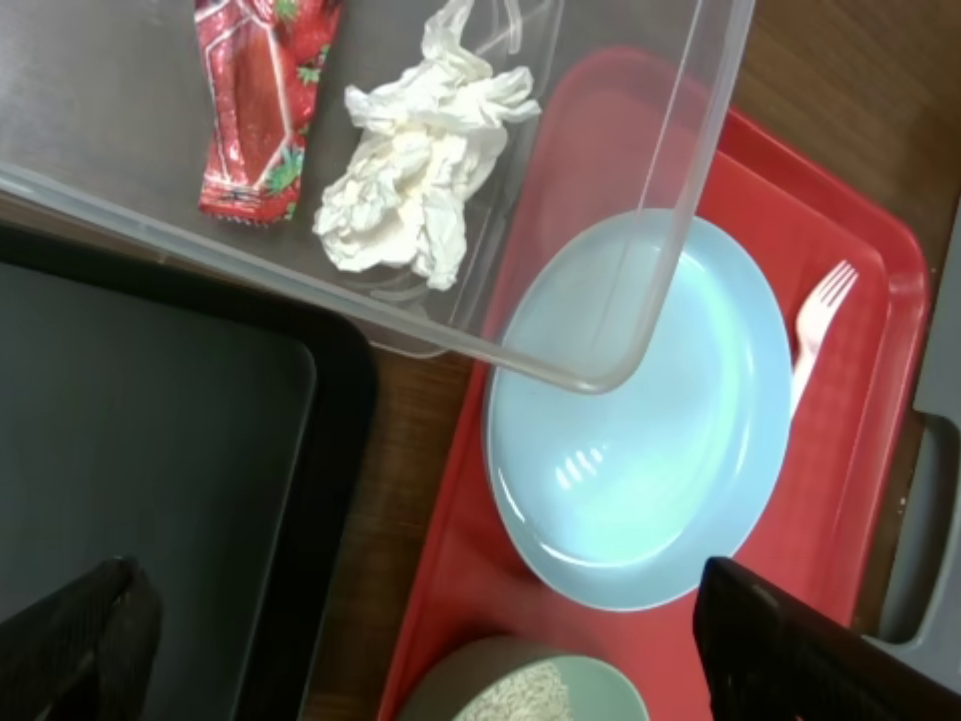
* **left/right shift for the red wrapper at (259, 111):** 5.4 cm left
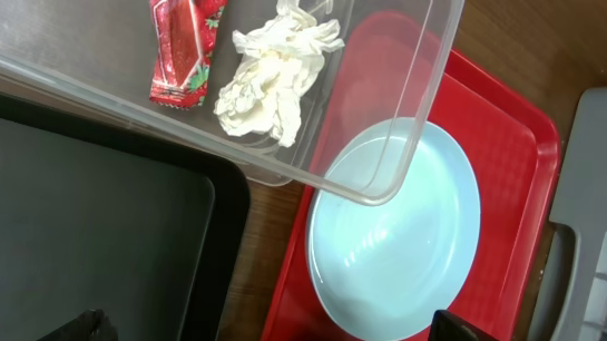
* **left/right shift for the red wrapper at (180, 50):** 5.2 cm left
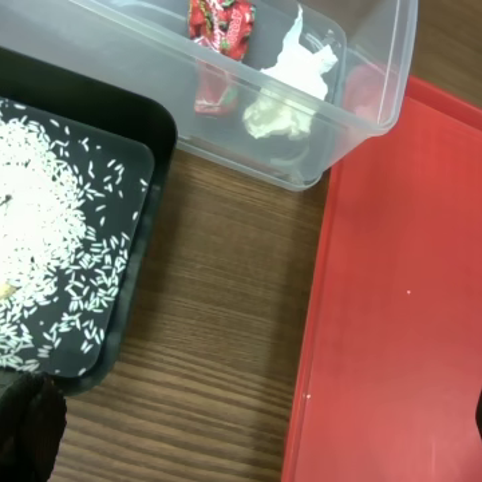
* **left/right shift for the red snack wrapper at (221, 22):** 4.0 cm left
